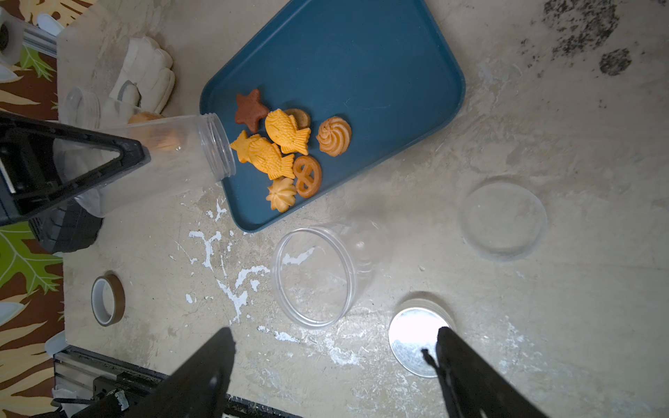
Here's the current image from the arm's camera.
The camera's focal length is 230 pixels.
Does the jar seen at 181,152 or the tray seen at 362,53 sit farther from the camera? Probably the tray.
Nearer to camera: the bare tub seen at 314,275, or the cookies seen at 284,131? The bare tub is closest.
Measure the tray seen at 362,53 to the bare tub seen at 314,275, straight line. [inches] Straight line: 9.1 in.
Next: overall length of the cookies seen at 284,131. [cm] Best guess, 6.1 cm.
